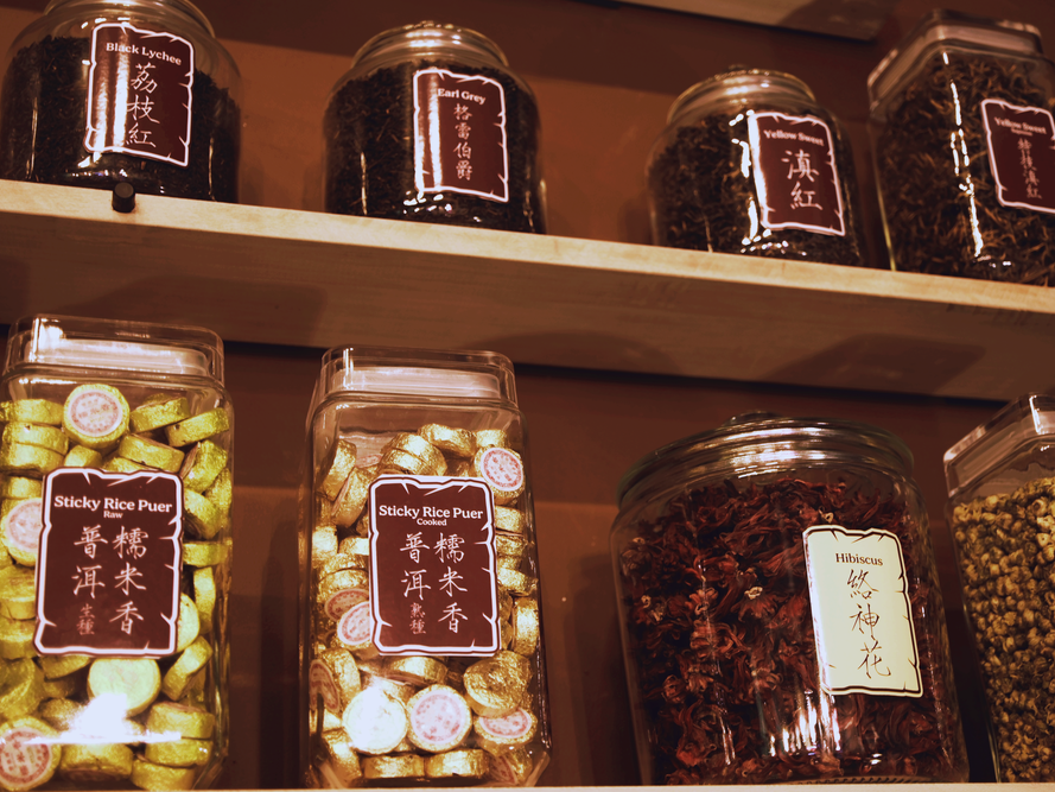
Along the camera's viewing axis, the label with chinese characters at (108, 563) is 77.7 cm out.
In camera coordinates, the yellow foil wrapper at (96, 764) has a depth of 74.5 cm.
Of the jar lid at (768, 450) and point (116, 601), the lower depth value goes to point (116, 601).
